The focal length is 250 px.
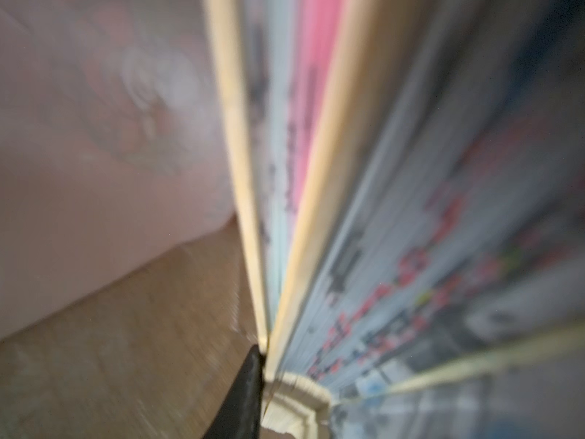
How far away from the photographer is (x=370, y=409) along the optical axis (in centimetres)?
12.0

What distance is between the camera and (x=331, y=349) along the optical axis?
113 mm

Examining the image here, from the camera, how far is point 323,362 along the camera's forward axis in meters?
0.112

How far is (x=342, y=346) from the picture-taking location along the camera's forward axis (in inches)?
4.50

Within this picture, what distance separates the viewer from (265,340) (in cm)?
10.1

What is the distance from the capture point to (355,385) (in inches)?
4.84
